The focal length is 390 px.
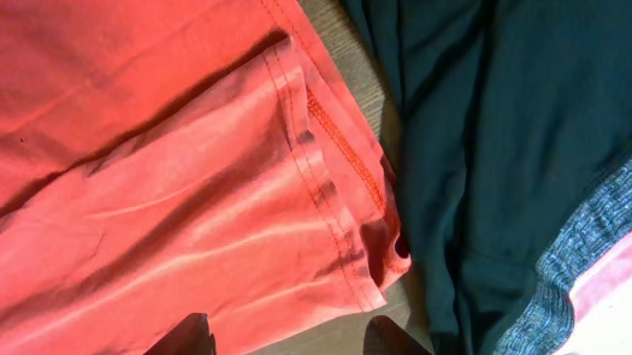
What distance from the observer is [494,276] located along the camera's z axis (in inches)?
8.86

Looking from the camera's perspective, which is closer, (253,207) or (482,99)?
(482,99)

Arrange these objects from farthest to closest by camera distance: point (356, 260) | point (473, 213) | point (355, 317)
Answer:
point (355, 317), point (356, 260), point (473, 213)

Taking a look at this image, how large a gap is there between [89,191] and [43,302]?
0.304 feet

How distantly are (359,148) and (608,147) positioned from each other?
132mm

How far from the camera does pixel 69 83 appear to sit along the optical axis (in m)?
0.20

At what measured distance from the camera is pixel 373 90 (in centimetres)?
21.2

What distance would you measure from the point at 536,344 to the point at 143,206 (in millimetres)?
248

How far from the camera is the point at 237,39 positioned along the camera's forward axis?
20.0cm

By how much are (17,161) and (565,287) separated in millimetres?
335

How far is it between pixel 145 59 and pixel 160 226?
0.10 metres

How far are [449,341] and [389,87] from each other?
0.518ft

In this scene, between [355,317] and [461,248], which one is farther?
[355,317]

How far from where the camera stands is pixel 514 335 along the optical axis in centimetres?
23.3

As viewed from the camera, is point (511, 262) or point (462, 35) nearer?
point (462, 35)

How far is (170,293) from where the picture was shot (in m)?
0.25

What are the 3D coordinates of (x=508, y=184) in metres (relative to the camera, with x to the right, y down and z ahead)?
(0.101, 0.004, 0.212)

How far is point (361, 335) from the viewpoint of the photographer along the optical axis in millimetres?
264

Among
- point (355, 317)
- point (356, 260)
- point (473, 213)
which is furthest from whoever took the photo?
point (355, 317)

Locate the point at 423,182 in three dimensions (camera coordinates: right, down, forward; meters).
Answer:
(0.057, 0.003, 0.214)

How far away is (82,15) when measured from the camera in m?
0.19

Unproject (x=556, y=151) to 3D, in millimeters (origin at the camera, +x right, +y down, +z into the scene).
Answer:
(124, -13, 211)

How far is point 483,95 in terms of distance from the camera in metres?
0.19
